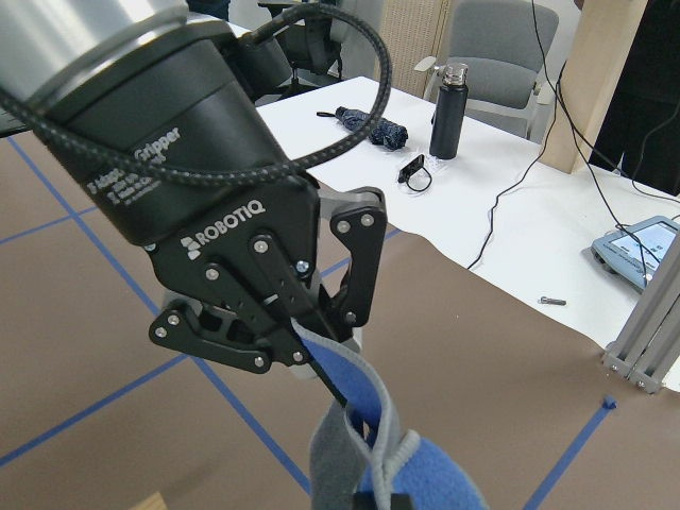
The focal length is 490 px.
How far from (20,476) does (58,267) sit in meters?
0.344

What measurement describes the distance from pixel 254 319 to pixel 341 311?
4.2 cm

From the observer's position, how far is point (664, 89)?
3.956 ft

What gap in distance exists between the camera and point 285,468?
0.513 meters

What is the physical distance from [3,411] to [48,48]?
0.540m

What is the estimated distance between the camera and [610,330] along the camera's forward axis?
81.2cm

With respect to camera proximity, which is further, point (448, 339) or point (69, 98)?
point (448, 339)

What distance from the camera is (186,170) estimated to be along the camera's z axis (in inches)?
7.52

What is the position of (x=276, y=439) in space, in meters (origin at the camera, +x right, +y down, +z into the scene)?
(-0.071, 0.204, 0.538)

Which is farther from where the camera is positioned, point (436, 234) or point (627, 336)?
point (436, 234)

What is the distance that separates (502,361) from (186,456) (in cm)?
39.2

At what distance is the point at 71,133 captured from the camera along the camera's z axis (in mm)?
183

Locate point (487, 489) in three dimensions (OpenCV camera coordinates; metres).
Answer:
(0.148, 0.240, 0.500)

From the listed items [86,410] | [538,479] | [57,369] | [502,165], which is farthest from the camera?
[502,165]

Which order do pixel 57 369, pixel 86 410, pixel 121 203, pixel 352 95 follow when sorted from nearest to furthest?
1. pixel 121 203
2. pixel 86 410
3. pixel 57 369
4. pixel 352 95

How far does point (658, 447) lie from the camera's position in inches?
21.17

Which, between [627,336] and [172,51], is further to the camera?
[627,336]

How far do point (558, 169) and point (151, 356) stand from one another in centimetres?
105.3

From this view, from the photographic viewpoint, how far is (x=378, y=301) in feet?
2.326

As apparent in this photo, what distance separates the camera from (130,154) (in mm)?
191

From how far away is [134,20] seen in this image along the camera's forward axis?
0.180 meters

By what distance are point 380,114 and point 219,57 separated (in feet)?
0.238

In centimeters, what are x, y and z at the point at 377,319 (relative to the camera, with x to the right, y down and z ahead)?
(5.1, 9.2, 68.3)
